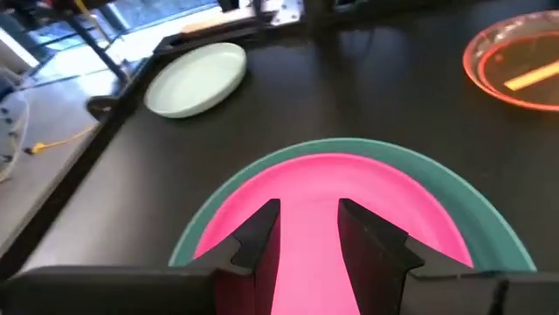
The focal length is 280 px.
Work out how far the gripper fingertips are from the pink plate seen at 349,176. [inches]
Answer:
5.8
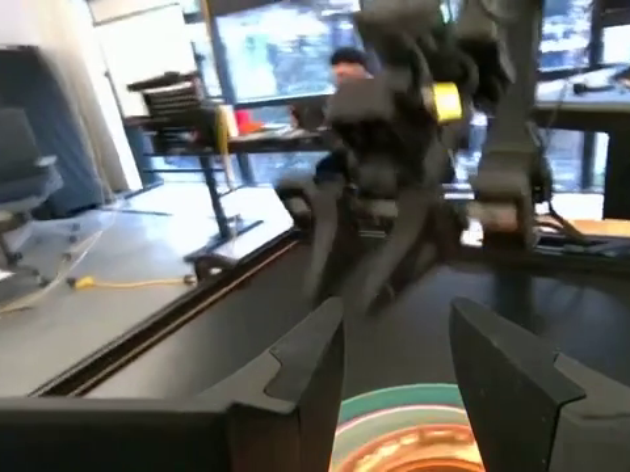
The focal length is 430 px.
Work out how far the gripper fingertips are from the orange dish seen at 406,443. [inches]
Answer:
8.4
